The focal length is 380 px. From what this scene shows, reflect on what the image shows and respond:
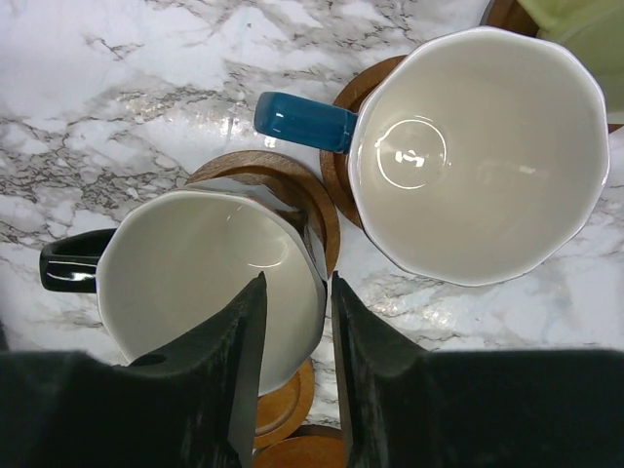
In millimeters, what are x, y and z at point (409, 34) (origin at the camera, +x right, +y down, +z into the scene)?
(56, -119, 224)

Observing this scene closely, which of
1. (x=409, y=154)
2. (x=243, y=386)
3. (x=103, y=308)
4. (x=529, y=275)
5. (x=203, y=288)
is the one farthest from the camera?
(x=529, y=275)

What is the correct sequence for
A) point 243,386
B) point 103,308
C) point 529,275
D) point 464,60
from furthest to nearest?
point 529,275 > point 103,308 > point 464,60 > point 243,386

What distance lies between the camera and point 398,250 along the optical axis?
131 millimetres

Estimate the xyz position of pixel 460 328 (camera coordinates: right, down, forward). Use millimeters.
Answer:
(103, 65, 268)

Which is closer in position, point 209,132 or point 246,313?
point 246,313

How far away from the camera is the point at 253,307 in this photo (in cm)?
11.1

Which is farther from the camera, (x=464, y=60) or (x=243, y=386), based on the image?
(x=464, y=60)

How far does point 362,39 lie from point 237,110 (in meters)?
0.086

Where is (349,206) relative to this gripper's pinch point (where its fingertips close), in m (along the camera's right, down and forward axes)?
(0.028, -0.038, 0.090)

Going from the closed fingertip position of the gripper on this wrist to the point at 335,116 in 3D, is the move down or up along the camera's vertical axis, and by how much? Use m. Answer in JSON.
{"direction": "up", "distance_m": 0.060}

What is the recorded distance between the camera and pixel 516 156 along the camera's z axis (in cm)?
13.3

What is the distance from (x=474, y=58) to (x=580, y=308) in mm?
224

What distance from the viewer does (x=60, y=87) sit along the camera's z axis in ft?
0.775

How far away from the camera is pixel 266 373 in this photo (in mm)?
147

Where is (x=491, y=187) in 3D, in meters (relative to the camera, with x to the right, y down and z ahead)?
(0.064, -0.017, 0.137)

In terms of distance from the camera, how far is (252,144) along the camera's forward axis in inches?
9.51

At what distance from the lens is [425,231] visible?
0.134m

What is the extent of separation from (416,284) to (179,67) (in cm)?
20.6

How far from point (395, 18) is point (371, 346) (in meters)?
0.210

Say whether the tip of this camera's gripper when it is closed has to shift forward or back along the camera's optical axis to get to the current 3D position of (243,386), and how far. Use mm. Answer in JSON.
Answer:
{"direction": "back", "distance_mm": 58}

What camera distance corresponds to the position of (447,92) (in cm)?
12.3

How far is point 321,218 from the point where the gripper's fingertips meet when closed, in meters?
0.099

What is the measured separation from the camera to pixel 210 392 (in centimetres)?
6.4

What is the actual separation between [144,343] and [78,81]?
0.180 meters

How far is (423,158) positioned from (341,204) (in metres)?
0.057

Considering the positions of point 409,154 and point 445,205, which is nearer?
point 445,205
